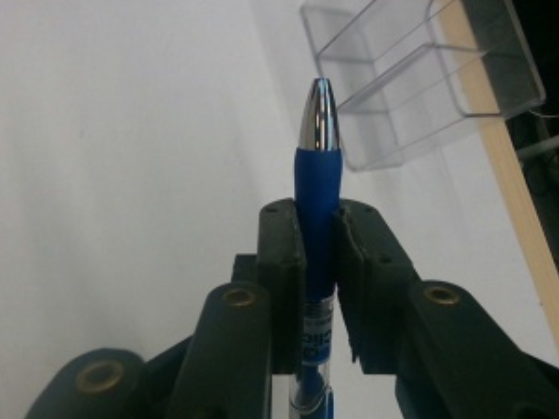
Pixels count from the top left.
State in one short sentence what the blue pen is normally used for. It is normally used for writing.
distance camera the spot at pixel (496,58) 23.1 cm
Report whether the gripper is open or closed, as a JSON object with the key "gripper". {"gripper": "closed"}
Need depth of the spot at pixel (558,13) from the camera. 145.2 cm
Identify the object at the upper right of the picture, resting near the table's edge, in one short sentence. It is a clear plastic container with compartments.
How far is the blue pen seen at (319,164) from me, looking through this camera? 9.4 cm
